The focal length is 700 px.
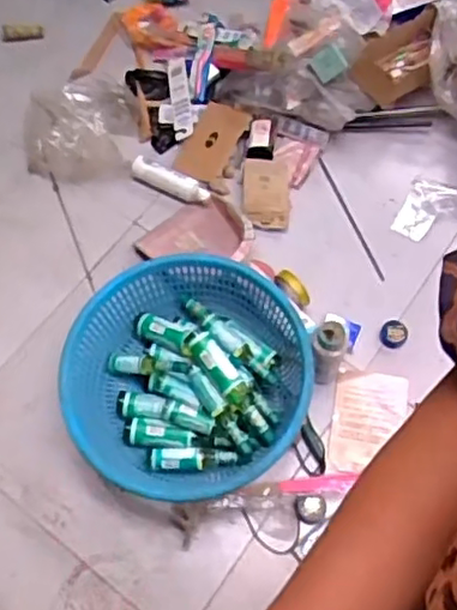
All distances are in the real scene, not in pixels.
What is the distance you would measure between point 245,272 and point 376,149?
1.704 feet

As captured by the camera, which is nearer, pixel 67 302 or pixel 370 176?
pixel 67 302

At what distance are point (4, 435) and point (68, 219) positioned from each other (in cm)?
46.3

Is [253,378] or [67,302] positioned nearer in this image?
[253,378]

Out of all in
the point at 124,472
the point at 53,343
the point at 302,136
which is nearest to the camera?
the point at 124,472

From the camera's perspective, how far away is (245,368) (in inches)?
51.26

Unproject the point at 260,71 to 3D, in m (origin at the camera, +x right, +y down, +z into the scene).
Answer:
(0.073, -0.523, 1.541)

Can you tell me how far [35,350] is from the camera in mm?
1423

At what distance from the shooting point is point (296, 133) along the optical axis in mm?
1565

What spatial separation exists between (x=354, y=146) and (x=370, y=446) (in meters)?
0.677

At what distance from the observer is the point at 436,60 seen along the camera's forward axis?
154.5 centimetres

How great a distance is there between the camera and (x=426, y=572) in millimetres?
333

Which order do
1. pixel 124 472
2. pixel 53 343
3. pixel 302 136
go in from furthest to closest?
pixel 302 136
pixel 53 343
pixel 124 472

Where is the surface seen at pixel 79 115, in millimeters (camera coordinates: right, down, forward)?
(-333, -424, 1542)

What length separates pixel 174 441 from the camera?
4.285 ft

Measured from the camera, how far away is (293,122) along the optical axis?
60.86 inches

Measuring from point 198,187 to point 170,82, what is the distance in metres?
0.283

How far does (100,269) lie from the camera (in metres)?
1.482

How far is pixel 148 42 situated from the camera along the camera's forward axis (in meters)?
1.608

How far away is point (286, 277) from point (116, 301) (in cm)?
34.1

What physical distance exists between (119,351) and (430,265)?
662 millimetres

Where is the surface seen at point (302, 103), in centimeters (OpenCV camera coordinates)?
(16.2, -44.0, 151.0)

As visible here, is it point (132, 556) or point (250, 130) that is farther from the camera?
point (250, 130)
